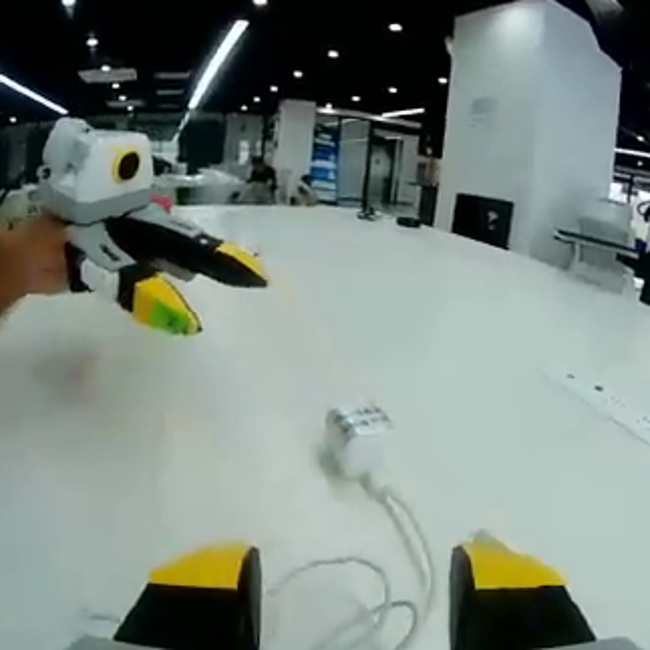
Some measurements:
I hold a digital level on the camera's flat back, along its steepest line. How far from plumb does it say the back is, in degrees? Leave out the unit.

21

